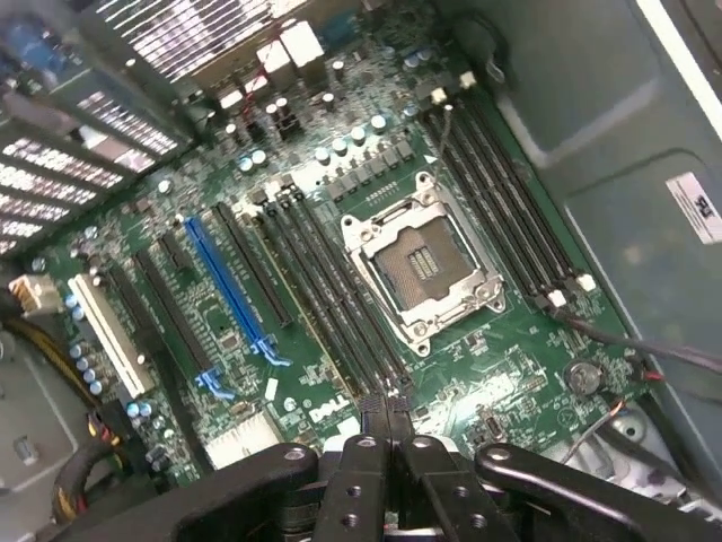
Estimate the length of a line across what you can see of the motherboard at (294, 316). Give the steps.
Real size ~ 30.6 cm
Edges: (126, 409), (537, 183)
Apparent size = sqrt((537 - 126)**2 + (409 - 183)**2) = 469 px
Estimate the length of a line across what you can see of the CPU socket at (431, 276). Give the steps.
Real size ~ 8.4 cm
Edges: (390, 206), (457, 320)
Apparent size = sqrt((457 - 390)**2 + (320 - 206)**2) = 132 px
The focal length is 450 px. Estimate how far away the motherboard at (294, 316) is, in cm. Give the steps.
Depth = focal length * real size / apparent size = 450 * 30.6 / 469 = 29.4 cm
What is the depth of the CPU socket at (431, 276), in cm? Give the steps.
Depth = focal length * real size / apparent size = 450 * 8.4 / 132 = 28.6 cm
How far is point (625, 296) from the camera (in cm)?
26.9
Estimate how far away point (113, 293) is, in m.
0.30
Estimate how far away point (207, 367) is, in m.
0.29
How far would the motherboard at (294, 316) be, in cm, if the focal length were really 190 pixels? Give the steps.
Depth = focal length * real size / apparent size = 190 * 30.6 / 469 = 12.4 cm
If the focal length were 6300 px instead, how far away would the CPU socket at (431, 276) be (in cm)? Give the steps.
Depth = focal length * real size / apparent size = 6300 * 8.4 / 132 = 400.9 cm
